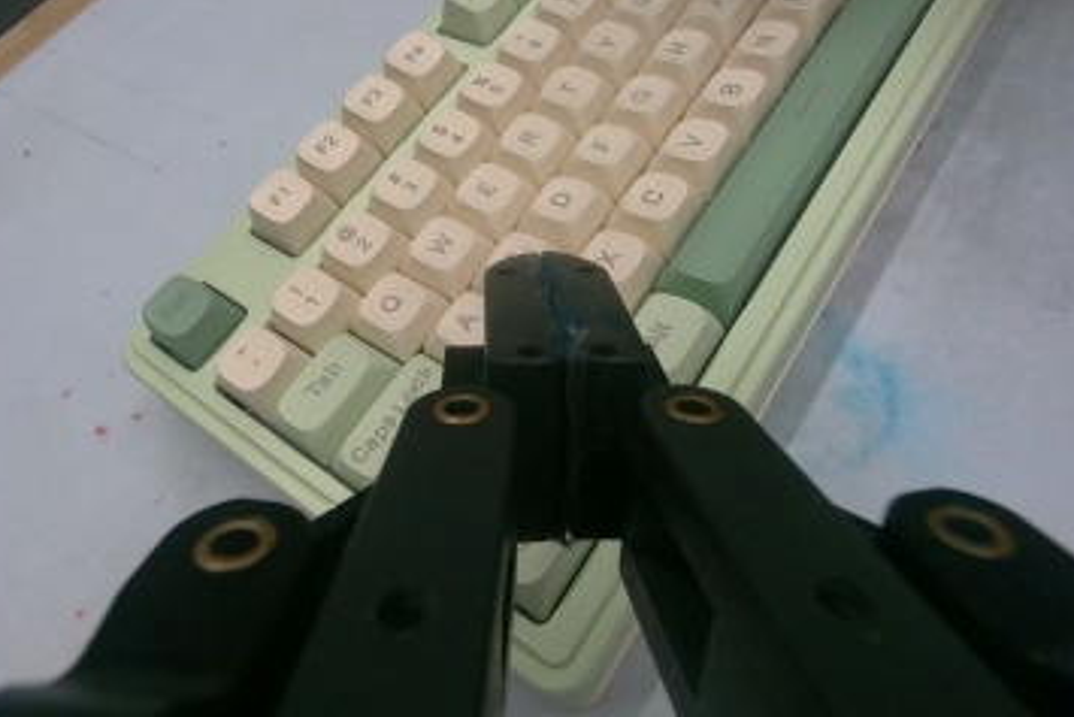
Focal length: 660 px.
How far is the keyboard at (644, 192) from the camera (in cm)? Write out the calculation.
Actual size ≈ 19.2 cm
Edge pixels: (147, 306), (919, 130)
Apparent size = sqrt((919 - 147)^2 + (306 - 130)^2) = 792 px
Depth = focal length * actual size / apparent size = 660 * 19.2 / 792 = 16.0 cm
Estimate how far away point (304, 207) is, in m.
0.166
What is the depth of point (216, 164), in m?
0.247
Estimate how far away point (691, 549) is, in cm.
6.5
